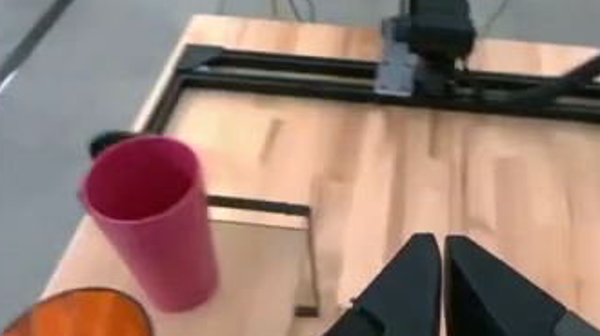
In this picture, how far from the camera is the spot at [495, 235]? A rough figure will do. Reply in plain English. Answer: In this image, the depth of the spot at [495, 235] is roughly 705 mm.
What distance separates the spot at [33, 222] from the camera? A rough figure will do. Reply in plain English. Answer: The spot at [33, 222] is at a depth of 1823 mm.
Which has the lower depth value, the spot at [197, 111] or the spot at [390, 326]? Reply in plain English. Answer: Of the spot at [197, 111] and the spot at [390, 326], the lower depth value goes to the spot at [390, 326].
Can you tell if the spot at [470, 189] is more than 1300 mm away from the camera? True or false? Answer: False.
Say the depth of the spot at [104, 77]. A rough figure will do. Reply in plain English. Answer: Relative to the camera, the spot at [104, 77] sits at a depth of 2241 mm.
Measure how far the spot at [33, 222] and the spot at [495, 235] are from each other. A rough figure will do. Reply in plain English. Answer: The real-world distance between the spot at [33, 222] and the spot at [495, 235] is approximately 1501 mm.
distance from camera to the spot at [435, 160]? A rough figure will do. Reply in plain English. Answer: In camera coordinates, the spot at [435, 160] has a depth of 796 mm.
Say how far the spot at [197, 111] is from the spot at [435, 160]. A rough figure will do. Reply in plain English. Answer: In the real scene, the spot at [197, 111] and the spot at [435, 160] are separated by 359 mm, point to point.
